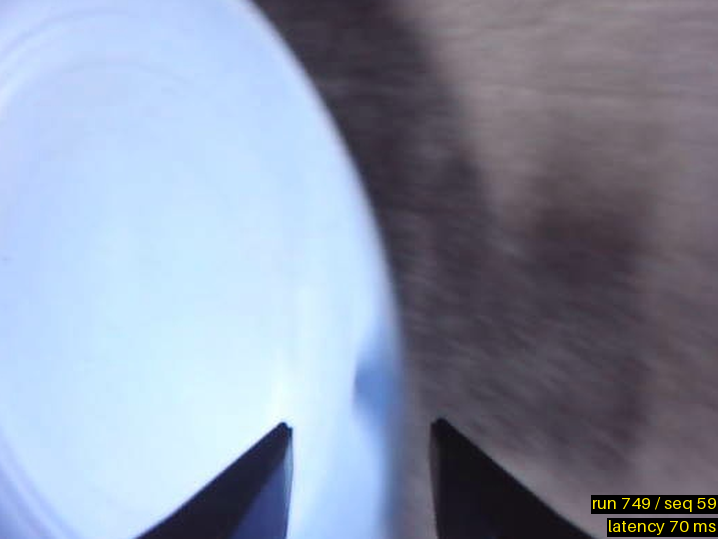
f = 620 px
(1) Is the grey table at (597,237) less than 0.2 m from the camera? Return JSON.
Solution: {"value": true}
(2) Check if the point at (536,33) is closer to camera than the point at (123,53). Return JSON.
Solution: {"value": true}
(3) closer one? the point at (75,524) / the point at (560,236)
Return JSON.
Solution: {"value": "point at (560,236)"}
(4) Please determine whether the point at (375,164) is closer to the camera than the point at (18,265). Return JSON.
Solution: {"value": true}
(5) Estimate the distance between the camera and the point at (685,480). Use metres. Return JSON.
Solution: {"value_m": 0.109}
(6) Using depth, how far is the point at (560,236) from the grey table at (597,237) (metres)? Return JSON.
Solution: {"value_m": 0.006}
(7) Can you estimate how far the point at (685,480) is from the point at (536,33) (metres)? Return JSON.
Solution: {"value_m": 0.083}
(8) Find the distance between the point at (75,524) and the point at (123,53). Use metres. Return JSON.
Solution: {"value_m": 0.131}
